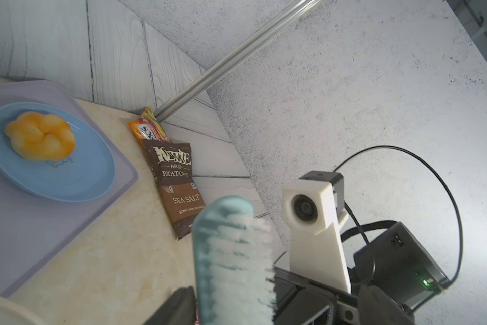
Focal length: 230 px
Counting only the direction the gripper points, the lilac tray @ x=5, y=230 is ahead of the jaw tips by 7.1 in.
Measured against the claw, the lilac tray @ x=5, y=230 lies left.
